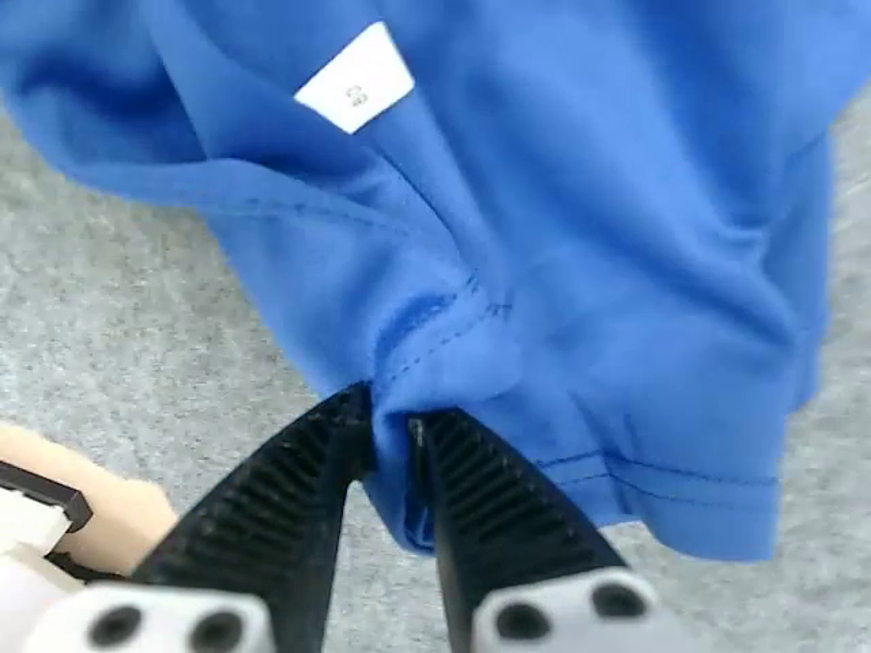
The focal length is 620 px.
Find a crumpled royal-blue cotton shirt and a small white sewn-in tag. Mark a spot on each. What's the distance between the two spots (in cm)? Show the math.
Crumpled royal-blue cotton shirt: pixel (585, 245), depth ≈ 14.1 cm
Small white sewn-in tag: pixel (355, 80), depth ≈ 12.8 cm
Difference across the image ≈ 6.0 cm
Depth difference = 14.1 − 12.8 = 1.3 cm
Total distance = √(difference across the image² + depth difference²) = √(6.0² + 1.3²) = 6.1 cm
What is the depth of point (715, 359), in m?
0.146
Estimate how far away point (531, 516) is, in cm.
9.4
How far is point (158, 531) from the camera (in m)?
0.237
